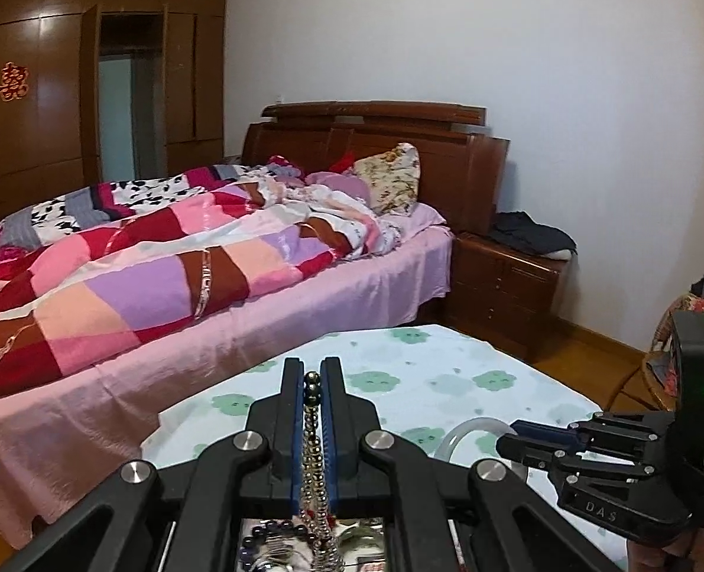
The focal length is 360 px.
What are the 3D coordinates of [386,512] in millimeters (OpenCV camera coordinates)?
(9, 49, 69)

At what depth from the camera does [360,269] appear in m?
1.274

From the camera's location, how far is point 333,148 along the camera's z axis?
2.127 meters

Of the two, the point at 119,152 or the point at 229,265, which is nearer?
the point at 229,265

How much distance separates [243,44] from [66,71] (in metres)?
1.623

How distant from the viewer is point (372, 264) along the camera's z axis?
1.317m

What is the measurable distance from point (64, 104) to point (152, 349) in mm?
2712

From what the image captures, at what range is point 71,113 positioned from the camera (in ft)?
6.704

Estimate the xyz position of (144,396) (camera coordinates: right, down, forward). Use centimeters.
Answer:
(-45.7, 25.5, 69.3)

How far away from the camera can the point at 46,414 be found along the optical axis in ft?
1.702

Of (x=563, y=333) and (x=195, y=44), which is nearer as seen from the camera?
(x=563, y=333)

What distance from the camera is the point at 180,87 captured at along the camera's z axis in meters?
2.644

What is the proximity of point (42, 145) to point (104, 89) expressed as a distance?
1197 millimetres

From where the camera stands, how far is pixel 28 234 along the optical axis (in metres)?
1.059

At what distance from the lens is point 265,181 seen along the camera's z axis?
5.640 feet

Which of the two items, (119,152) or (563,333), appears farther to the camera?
(119,152)

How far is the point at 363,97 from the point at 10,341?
224.6cm

